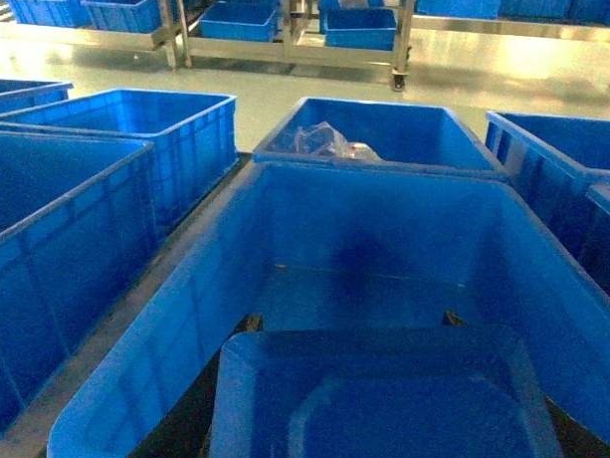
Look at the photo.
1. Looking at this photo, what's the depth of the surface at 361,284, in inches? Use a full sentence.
The camera sees the surface at 361,284 at a depth of 22.1 in.
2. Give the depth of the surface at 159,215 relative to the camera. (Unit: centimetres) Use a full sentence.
From the lens, the surface at 159,215 is about 66.1 cm away.
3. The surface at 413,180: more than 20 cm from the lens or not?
yes
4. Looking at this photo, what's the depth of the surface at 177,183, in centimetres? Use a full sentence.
Measured from the camera, the surface at 177,183 is 71.8 cm away.
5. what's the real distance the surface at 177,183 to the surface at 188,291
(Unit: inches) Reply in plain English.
Straight-line distance, the surface at 177,183 to the surface at 188,291: 18.2 in.
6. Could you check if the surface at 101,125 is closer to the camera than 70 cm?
no
